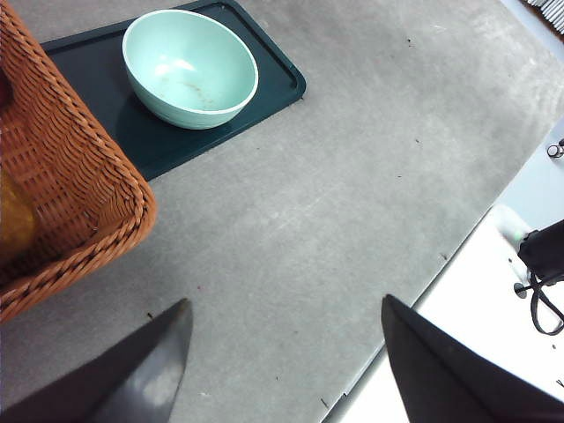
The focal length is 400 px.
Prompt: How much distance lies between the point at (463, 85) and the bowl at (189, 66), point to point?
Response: 43.2 centimeters

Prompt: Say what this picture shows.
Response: It shows a gripper's view of a grey surface with a light green bowl on a dark tray and a brown woven basket beside it.

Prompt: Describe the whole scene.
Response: A pale mint-green bowl sits on a dark tray on a mottled grey surface, with a brown woven basket holding something at the left edge. Two dark, blurry gripper fingers reach in from the bottom of the view. At the right, beyond the edge of the grey surface, there is a white area with a black object and a cable.

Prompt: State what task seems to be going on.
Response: The gripper may be about to move items between the basket and the bowl, but it isn't holding anything visible yet.

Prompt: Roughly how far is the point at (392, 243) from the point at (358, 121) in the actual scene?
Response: 16.4 centimeters

